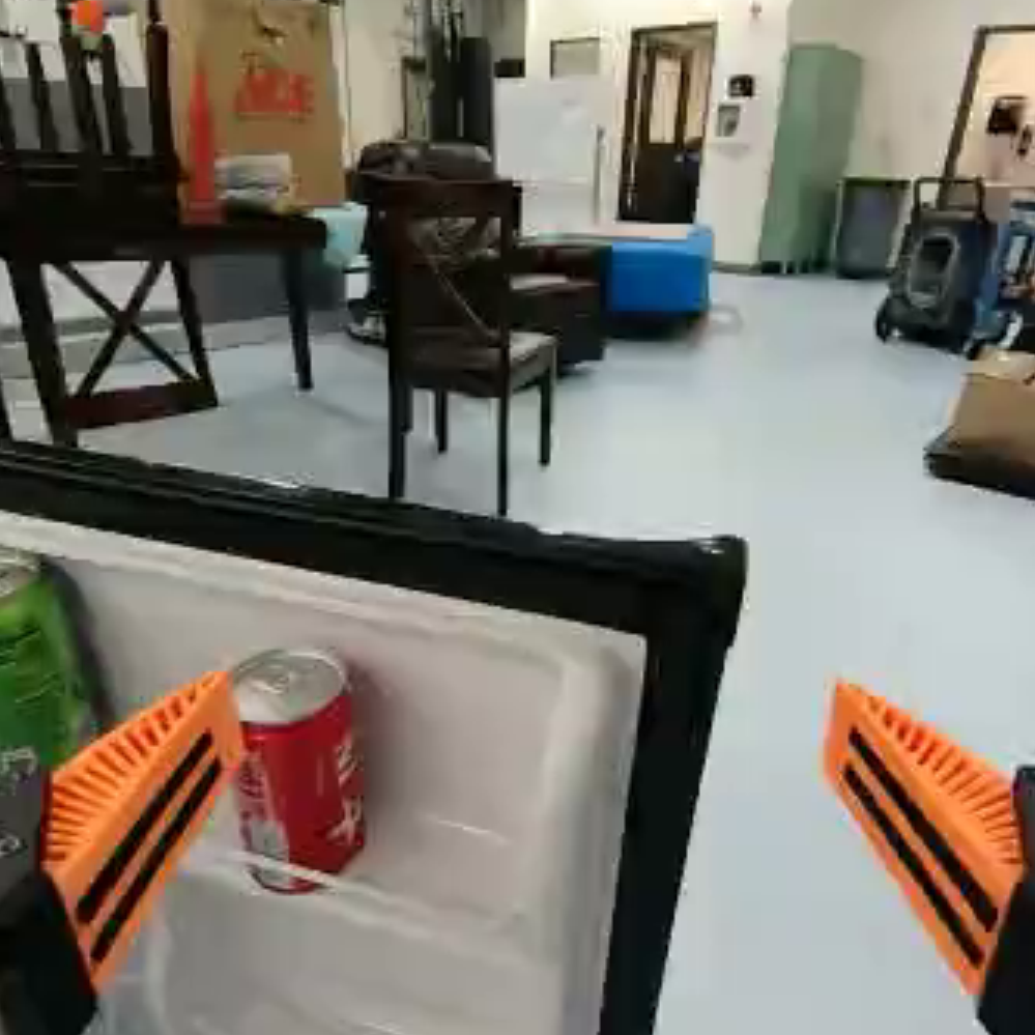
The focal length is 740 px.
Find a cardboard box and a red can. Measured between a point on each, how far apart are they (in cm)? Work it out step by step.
Cardboard box: at (1027, 405), depth ≈ 262.8 cm
Red can: at (303, 809), depth ≈ 32.5 cm
Offset across the image ≈ 190.6 cm
Depth offset = 262.8 - 32.5 = 230.3 cm
Total distance = √(offset across the image² + depth offset²) = √(190.6² + 230.3²) = 298.9 cm
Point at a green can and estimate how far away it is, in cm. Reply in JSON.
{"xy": [10, 638], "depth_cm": 35.2}
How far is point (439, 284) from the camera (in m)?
1.96
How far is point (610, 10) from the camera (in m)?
7.08
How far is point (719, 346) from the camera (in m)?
4.42
